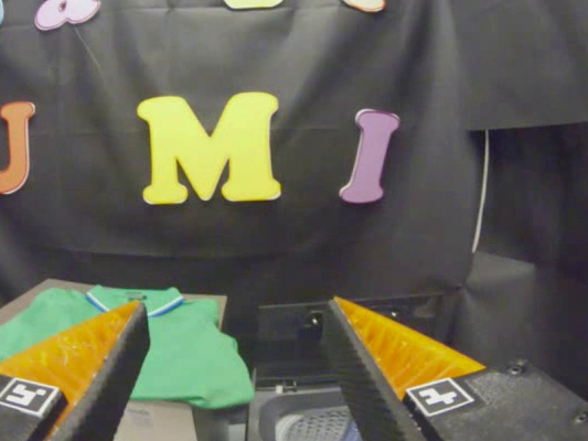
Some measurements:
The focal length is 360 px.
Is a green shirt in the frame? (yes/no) Yes
